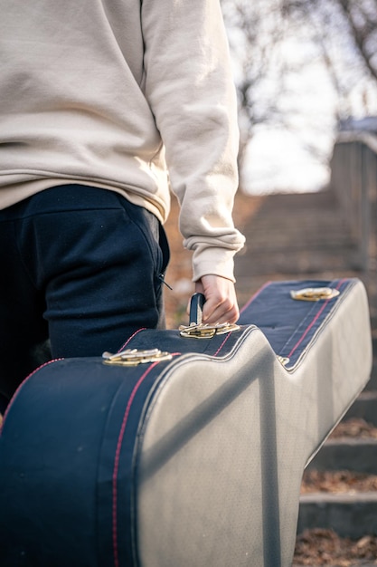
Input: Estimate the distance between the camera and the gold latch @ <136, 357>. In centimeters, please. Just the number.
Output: 111.3
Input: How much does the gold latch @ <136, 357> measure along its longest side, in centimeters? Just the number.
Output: 6.5
